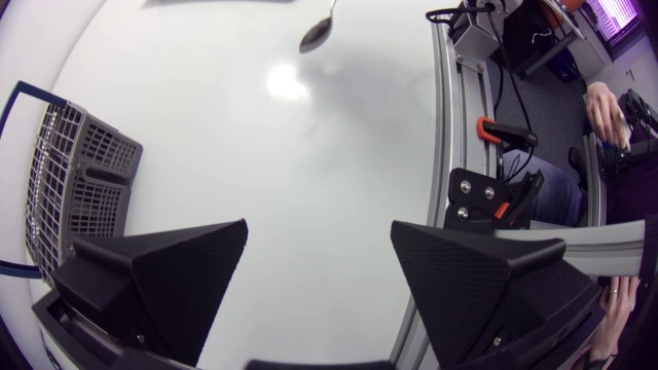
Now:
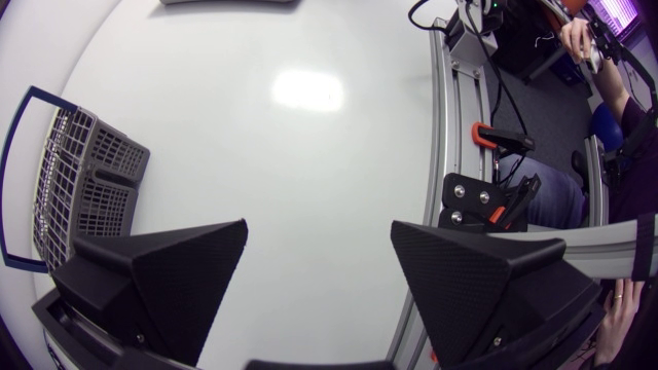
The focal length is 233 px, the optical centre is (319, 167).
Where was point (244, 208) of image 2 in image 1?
[241, 206]
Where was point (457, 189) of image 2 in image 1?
[463, 185]
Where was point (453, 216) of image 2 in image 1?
[460, 212]
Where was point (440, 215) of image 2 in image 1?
[446, 211]
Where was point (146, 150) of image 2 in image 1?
[138, 145]
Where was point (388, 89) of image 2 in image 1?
[390, 82]
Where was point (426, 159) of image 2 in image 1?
[429, 155]
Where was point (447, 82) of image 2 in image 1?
[452, 75]
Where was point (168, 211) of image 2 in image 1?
[162, 210]
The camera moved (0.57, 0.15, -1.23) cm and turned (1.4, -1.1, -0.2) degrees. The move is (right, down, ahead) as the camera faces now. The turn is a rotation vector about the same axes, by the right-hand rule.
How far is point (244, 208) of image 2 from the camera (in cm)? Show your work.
Match in image 1: (241, 206)
Lens distortion: small
Corrected for the turn = (241, 206) rotated by (-1.4, 1.1, 0.2) degrees = (245, 211)
Disparity in y = 211 − 208 = 3 px, too small to triangulate
Depth by eye ≈ 26.2 cm
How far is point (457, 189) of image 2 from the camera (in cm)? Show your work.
Match in image 1: (463, 185)
Lens distortion: too large to triangulate
Depth by eye ≈ 22.6 cm
